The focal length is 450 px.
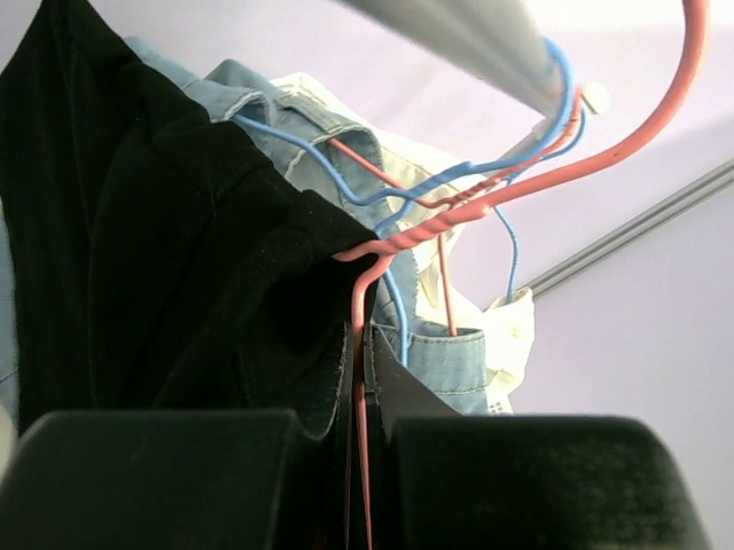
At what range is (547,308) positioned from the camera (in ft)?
3.260

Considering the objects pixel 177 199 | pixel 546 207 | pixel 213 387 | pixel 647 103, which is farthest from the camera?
pixel 546 207

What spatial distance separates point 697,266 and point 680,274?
0.030m

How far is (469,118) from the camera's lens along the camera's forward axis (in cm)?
62.1

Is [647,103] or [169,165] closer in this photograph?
[169,165]

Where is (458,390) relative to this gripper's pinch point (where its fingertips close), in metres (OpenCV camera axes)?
(0.063, 0.057, 0.158)

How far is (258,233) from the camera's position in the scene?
0.161 metres

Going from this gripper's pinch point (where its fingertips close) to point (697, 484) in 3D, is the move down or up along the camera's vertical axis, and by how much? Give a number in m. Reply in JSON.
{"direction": "down", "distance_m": 0.313}

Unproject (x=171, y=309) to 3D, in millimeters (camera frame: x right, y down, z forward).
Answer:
(-74, 12, 168)

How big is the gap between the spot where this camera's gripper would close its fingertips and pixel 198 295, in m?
0.065

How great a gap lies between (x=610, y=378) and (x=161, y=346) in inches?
35.23

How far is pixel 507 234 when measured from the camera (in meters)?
0.863

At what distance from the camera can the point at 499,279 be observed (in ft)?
3.236

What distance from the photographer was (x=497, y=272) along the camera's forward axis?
96.3 cm

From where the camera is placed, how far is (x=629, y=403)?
2.696 ft

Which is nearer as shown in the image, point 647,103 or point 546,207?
point 647,103

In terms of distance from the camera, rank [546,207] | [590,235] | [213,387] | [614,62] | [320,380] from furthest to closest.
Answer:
[590,235]
[546,207]
[614,62]
[213,387]
[320,380]

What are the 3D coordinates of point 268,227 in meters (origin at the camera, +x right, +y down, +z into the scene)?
(-0.036, -0.019, 0.161)

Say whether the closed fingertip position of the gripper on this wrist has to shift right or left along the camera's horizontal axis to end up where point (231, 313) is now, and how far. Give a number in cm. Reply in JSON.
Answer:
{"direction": "left", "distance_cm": 4.3}

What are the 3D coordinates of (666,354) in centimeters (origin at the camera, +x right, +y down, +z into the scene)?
(53.8, 13.7, 79.9)

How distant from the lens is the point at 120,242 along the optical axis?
0.171 meters

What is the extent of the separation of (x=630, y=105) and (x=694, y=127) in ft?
0.473

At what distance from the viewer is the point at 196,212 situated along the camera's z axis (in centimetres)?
16.5

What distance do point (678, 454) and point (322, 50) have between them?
836 millimetres

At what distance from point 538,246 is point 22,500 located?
958 mm

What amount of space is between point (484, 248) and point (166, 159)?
77.9 cm

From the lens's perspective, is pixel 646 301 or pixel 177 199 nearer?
pixel 177 199
